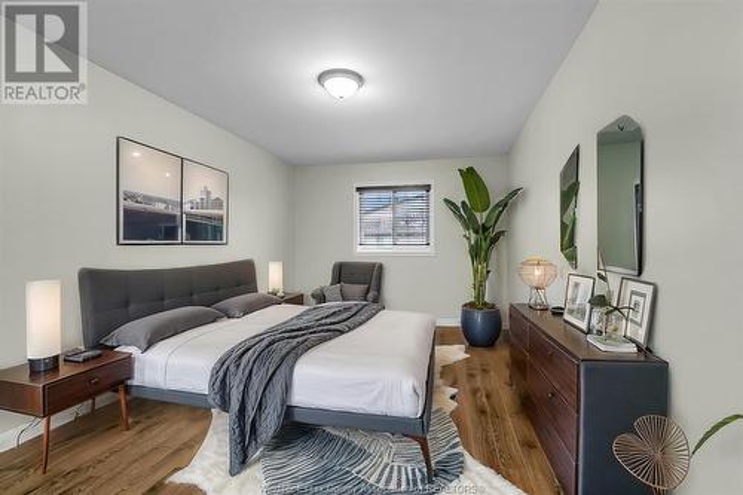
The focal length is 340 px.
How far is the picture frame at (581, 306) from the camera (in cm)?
210.3
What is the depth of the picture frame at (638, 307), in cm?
157.6
